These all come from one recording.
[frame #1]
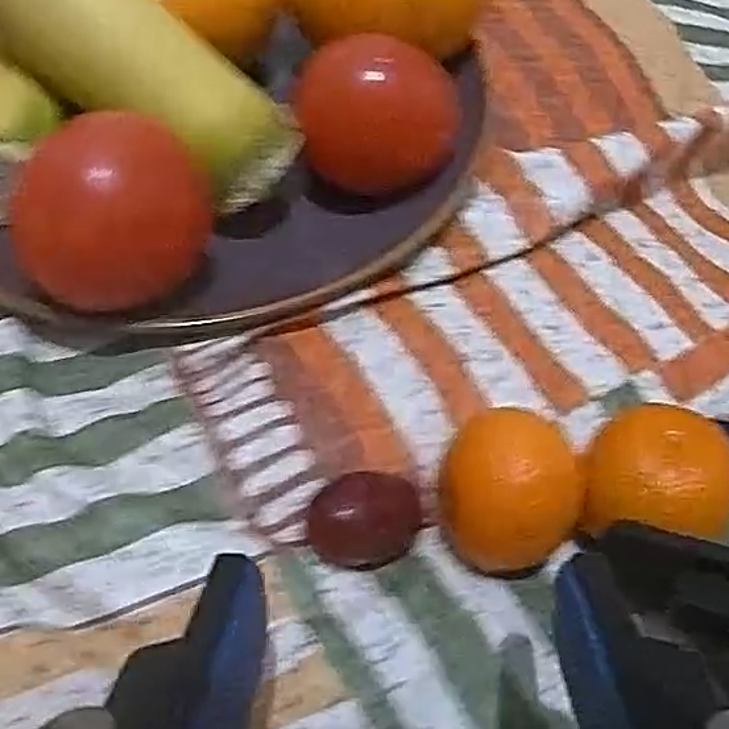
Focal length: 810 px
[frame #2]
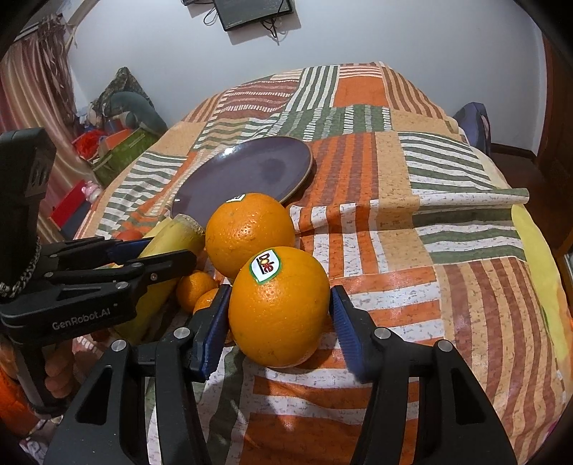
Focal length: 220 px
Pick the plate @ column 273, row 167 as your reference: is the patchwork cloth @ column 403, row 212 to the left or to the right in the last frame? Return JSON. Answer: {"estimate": "right"}
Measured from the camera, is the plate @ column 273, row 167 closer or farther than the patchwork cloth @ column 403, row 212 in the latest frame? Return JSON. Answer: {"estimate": "farther"}
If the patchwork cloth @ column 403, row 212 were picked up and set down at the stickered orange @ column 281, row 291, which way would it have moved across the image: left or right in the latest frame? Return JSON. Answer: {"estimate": "left"}
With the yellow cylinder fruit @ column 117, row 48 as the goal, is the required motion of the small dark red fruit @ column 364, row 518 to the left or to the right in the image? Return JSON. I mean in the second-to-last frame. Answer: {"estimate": "left"}
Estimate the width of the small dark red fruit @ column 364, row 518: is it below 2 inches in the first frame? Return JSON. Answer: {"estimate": true}
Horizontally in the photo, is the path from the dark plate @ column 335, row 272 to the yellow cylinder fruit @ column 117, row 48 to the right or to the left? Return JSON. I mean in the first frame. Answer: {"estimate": "left"}
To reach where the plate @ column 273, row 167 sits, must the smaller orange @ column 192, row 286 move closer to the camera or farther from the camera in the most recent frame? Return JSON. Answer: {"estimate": "farther"}
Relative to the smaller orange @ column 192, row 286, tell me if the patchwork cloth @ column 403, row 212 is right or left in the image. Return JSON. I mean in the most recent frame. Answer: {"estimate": "right"}
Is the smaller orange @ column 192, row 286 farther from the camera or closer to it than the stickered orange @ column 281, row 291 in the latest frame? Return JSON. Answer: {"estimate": "farther"}
